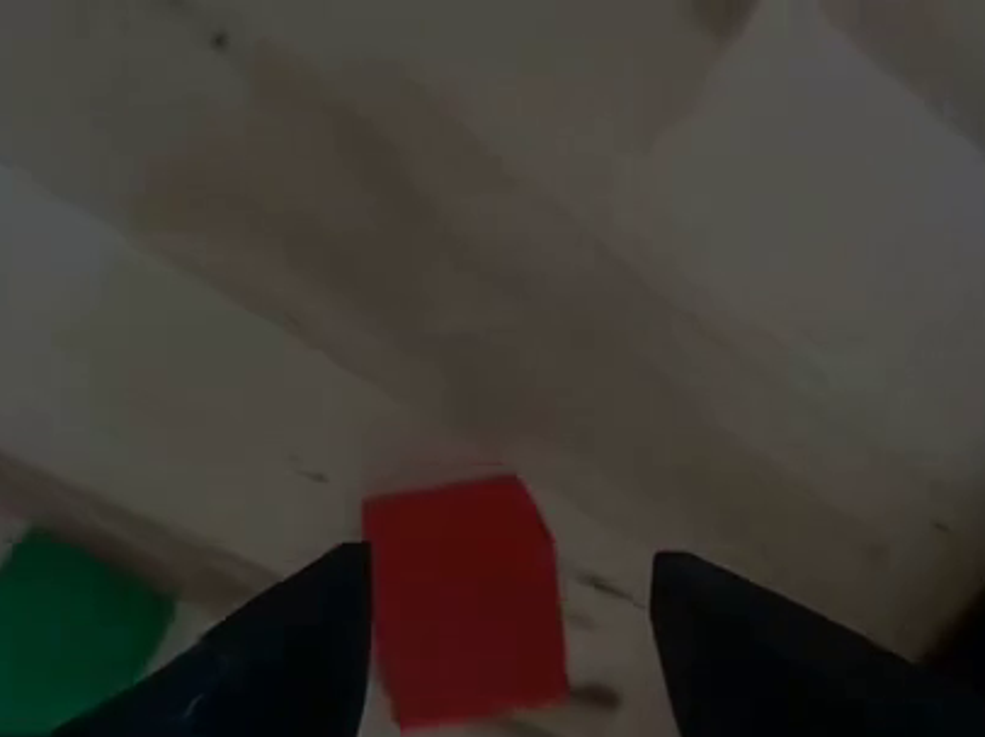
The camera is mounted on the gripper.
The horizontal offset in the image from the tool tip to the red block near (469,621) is 0.7 cm left.
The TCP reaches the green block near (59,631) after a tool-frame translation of 7.7 cm left, 2.2 cm down and 2.0 cm forward.
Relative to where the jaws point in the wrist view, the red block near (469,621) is 1.6 cm down.
